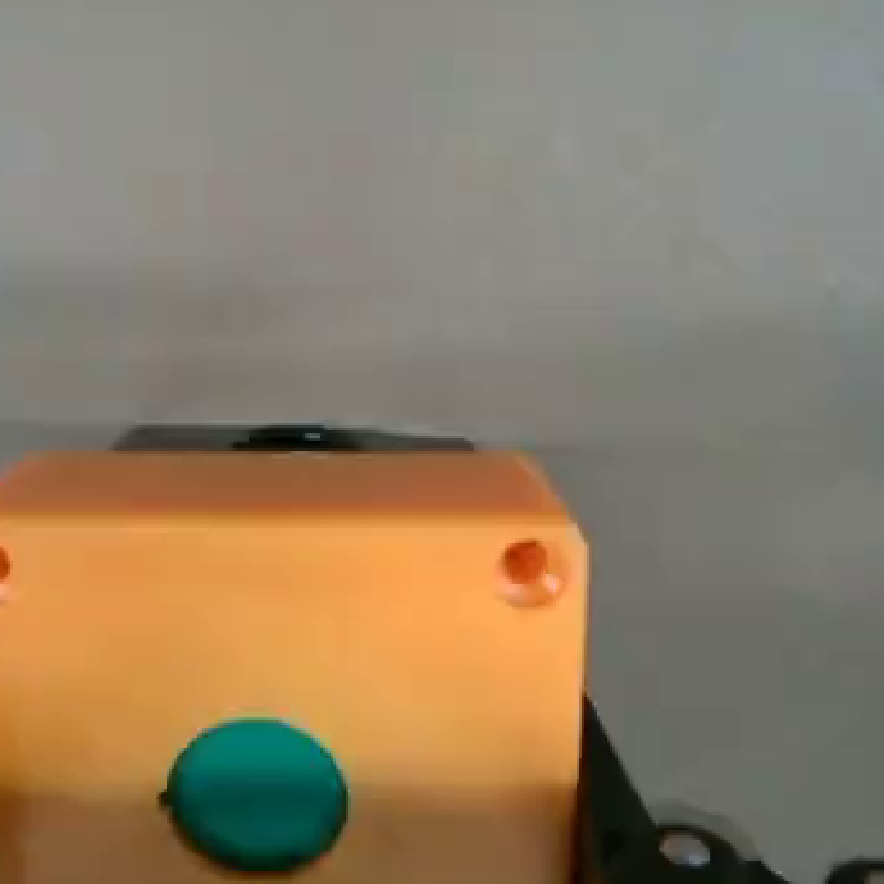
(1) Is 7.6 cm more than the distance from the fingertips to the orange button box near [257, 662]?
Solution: Yes
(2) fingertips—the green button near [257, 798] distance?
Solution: Roughly 3.8 cm.
